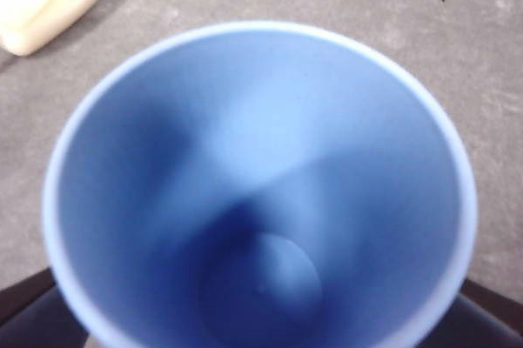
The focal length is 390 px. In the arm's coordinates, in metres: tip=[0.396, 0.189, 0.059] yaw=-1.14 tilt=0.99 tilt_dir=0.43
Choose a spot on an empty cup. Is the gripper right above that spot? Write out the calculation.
Empty cup: pixel (254, 192)
Spot straight below the gripper: (249, 277)
Error right in the picture ~ 0.001 m
Error up in the picture ~ 0.022 m
Picture right, in the arm's axes = (cos(yaw), sin(yaw)) = (cos(-1.14), sin(-1.14)) = (0.418, -0.909)
Picture up, in the arm's axes = (-sin(yaw), cos(yaw)) = (0.909, 0.418)
Move = error right * picture right + error up * picture up = 0.001 * (0.418, -0.909) + 0.022 * (0.909, 0.418) = (0.020, 0.008) m
Goal = tip + move = (0.396, 0.189) + (0.020, 0.008) = (0.416, 0.197) m
Length of the move = sqrt(0.020**2 + 0.008**2) = 0.022 m
Lined up (within 0.02 m)? 0.022 >= 0.02, so no
